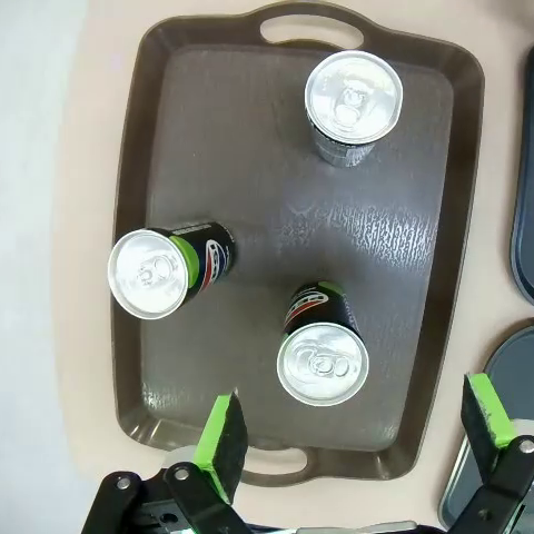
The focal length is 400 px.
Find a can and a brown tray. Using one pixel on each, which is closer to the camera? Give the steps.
Can: at (160, 267), depth ≈ 21.2 cm
Brown tray: at (218, 147), depth ≈ 30.8 cm
Compare the depths: 21.2 < 30.8
Closer to the camera: can
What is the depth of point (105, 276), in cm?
33.2
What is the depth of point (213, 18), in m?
0.27
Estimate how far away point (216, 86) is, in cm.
29.6
